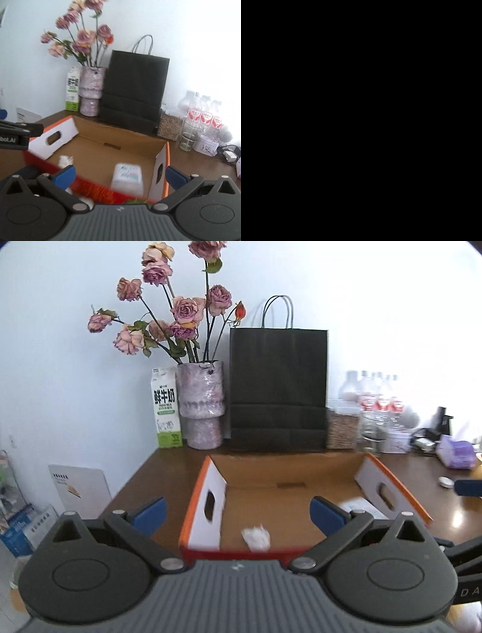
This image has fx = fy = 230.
Input: Could you tell me how far apart the crumpled white paper wad at (256, 538) and the milk carton at (165, 408) really are?
Output: 18.0 inches.
Input: Quick one: depth of the milk carton at (165, 408)?
Output: 24.3 inches.
Input: Estimate the true distance between the black paper bag at (278, 389) and the open cardboard box at (290, 476).
Output: 9.4 inches.
